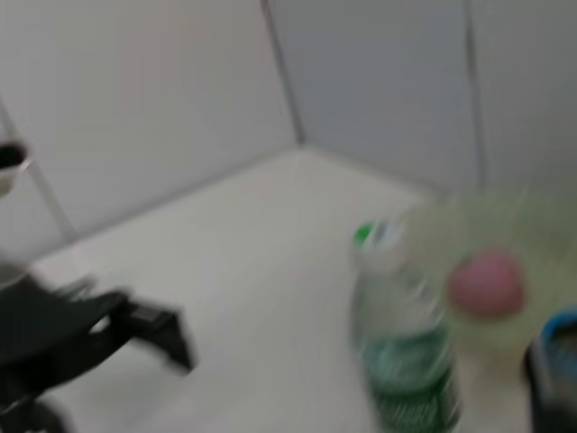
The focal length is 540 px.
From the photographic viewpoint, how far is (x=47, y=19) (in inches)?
27.36

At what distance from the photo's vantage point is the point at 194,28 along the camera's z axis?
79.0cm

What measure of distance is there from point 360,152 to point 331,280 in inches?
11.69

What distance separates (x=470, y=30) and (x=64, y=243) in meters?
0.606

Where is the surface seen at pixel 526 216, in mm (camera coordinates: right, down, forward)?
(221, -1, 527)

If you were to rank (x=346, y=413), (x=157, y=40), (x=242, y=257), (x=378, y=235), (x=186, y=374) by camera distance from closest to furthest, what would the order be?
(x=378, y=235) → (x=346, y=413) → (x=186, y=374) → (x=242, y=257) → (x=157, y=40)

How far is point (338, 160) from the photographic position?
764 mm

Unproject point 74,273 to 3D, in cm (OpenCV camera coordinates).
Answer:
(-27.6, 7.0, 69.1)

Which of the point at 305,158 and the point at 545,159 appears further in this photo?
the point at 305,158

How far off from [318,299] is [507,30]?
0.985 feet

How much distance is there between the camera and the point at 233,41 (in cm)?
82.6

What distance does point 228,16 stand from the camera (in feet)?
2.647

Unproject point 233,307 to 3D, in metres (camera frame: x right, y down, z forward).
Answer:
(-0.062, 0.090, 0.553)

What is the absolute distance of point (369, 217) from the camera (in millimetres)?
624

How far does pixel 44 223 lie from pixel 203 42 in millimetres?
348

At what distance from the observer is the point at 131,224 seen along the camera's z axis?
2.490 feet

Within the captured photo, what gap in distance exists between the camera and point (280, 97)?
0.901 meters

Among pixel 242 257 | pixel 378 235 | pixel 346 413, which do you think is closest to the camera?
pixel 378 235

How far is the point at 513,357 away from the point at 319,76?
54.2cm

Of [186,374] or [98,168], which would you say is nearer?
[186,374]

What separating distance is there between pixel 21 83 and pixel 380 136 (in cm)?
48.0

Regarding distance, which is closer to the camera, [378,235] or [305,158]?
[378,235]

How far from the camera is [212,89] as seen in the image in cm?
83.8
